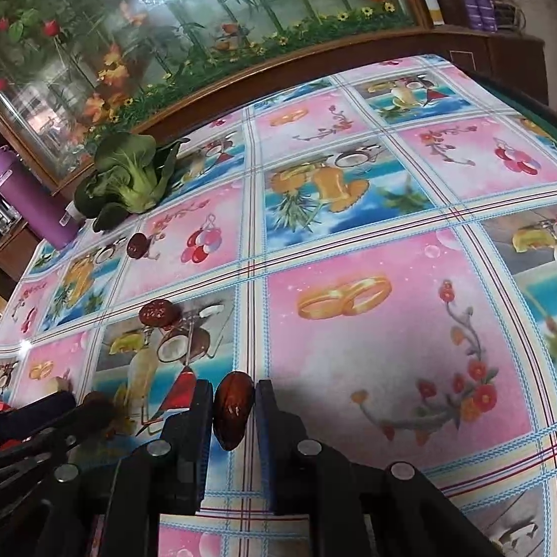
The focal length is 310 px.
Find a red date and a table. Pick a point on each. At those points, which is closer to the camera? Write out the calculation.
Red date: pixel (233, 405), depth: about 10.7 cm
Table: pixel (361, 351), depth: about 13.9 cm
Compare the depths: 10.7 < 13.9
Closer: red date
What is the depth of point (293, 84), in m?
0.89
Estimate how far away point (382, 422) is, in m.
0.12
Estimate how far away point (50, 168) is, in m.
1.18
